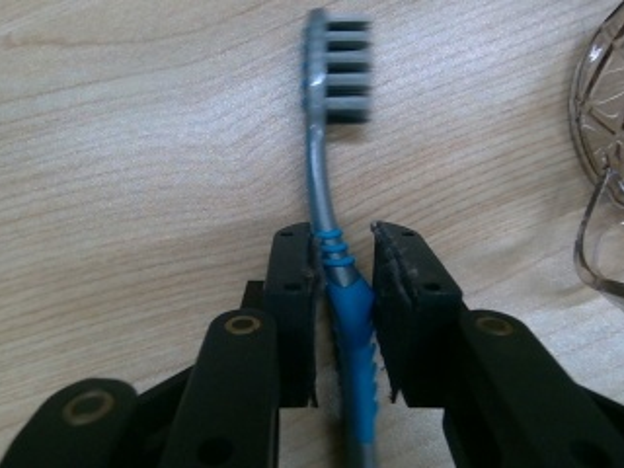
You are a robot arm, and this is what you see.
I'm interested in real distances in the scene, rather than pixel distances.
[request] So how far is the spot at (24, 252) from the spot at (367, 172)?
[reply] 95 millimetres
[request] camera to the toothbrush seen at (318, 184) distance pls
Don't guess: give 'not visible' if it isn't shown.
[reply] 104 millimetres
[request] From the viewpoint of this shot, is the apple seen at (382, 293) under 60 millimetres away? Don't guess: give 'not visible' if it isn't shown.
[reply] not visible
